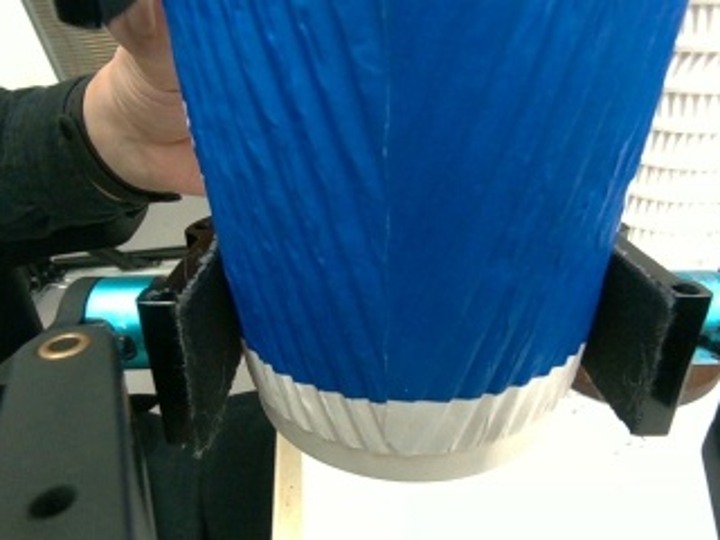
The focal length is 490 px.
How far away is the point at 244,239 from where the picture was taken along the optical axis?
0.073 meters

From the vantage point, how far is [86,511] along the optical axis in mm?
46

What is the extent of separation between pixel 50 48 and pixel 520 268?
9.080 feet

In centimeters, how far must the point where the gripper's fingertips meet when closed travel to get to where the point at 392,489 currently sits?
15.3

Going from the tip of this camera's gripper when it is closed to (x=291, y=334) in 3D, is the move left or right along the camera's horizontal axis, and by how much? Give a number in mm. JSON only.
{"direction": "left", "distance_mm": 20}

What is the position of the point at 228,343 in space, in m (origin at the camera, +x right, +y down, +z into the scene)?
(-0.025, 0.014, 0.092)

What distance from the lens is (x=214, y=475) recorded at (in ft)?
1.253

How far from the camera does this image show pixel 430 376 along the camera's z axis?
0.073 meters

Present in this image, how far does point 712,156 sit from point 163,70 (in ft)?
0.664

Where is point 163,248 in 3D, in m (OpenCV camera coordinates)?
(-0.647, -0.071, 1.609)

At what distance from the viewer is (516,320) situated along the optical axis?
0.234ft

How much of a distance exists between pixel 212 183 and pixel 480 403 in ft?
0.174

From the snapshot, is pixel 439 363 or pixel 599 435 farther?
pixel 599 435

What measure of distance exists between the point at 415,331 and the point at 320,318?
14 millimetres

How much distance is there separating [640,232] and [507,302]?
178 mm

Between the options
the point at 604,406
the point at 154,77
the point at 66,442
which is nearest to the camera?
the point at 66,442

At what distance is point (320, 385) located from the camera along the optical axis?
77 mm

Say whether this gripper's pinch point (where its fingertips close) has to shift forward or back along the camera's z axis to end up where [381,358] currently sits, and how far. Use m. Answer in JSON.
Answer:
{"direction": "back", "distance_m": 0.041}

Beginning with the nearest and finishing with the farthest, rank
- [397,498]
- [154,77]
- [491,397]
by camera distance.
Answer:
[491,397], [154,77], [397,498]

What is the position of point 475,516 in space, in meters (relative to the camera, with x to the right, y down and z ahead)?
(0.051, 0.110, 0.216)

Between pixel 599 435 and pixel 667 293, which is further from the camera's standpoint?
pixel 599 435

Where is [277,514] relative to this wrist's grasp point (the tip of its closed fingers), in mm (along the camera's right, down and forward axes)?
(-47, 107, 114)

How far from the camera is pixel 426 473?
0.080 m

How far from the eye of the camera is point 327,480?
0.238 m

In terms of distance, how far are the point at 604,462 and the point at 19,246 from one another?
39.8 centimetres

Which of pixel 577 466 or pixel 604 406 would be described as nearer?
pixel 577 466

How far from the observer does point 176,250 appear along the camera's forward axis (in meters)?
1.594
